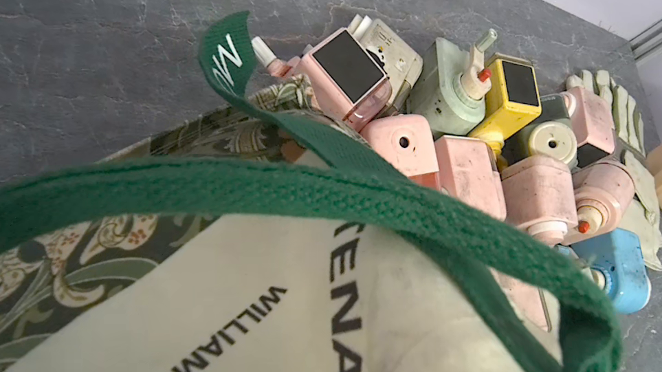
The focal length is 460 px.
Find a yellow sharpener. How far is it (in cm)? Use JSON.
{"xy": [513, 98], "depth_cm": 42.1}
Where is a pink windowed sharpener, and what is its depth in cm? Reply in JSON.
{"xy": [467, 175], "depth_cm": 38.1}
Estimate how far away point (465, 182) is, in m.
0.378
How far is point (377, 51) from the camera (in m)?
0.410
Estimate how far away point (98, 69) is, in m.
0.325
